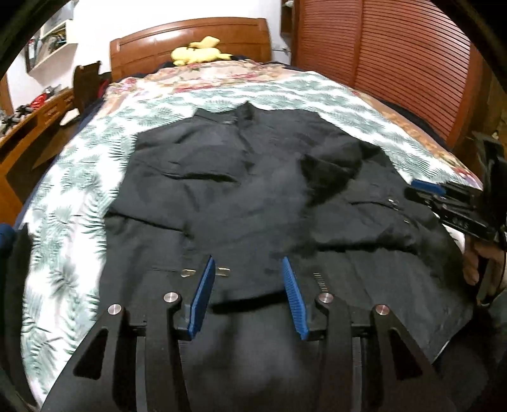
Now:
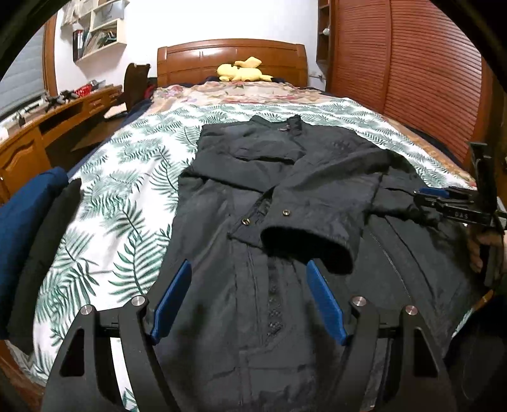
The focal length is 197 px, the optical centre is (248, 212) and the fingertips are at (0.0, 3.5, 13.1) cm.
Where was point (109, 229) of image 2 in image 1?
[51, 292]
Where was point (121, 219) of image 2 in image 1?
[57, 281]
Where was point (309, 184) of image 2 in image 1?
[242, 214]
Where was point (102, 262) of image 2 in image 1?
[53, 330]
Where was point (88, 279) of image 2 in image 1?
[49, 347]
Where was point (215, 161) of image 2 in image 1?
[139, 189]
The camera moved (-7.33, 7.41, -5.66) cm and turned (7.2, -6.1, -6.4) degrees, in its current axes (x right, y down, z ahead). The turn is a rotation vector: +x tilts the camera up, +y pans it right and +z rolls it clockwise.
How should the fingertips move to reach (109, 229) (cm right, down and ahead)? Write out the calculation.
In image 1: (51, 292)
Lens distortion: too large to triangulate
Estimated depth ≈ 20.8 cm
Right of the camera ≈ -18.0 cm
Down from the camera ≈ 2.2 cm
Offset = (right, down, depth) - fingertips = (-18.0, 2.2, 20.8) - (0.0, 3.5, 13.1) = (-18.0, -1.3, 7.7) cm
Between the fingers? no
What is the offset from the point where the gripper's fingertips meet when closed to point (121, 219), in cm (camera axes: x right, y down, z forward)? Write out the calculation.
In image 1: (57, 281)
Lens distortion: too large to triangulate
Estimated depth ≈ 22.4 cm
Right of the camera ≈ -17.1 cm
Down from the camera ≈ 0.9 cm
Offset = (right, down, depth) - fingertips = (-17.1, 0.9, 22.4) - (0.0, 3.5, 13.1) = (-17.1, -2.6, 9.3) cm
Between the fingers? no
